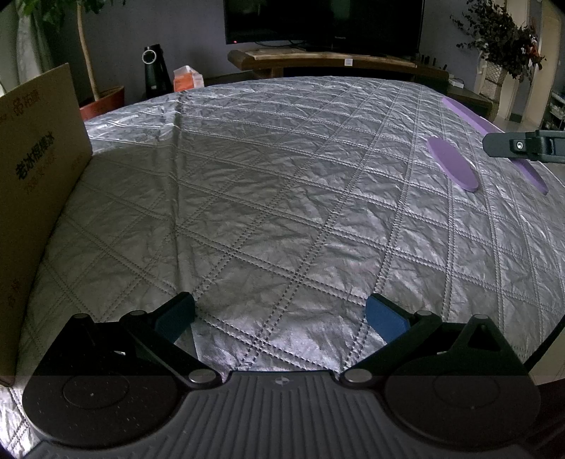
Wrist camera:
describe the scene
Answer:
A table covered in silver-grey quilted fabric fills most of the view, with two black gripper fingers at the bottom edge. A cardboard box stands on the left, and flat purple pieces lie on the right near another black gripper-like part. A TV on a wooden stand and some plants are in the background.
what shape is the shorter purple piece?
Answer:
It's a flat, elongated oval with rounded ends.
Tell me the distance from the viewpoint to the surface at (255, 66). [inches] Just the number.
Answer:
34.1
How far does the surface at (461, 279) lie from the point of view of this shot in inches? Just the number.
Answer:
6.5
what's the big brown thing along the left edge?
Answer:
It's a cardboard box, only partly in view.
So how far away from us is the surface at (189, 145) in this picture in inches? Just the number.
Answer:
12.0
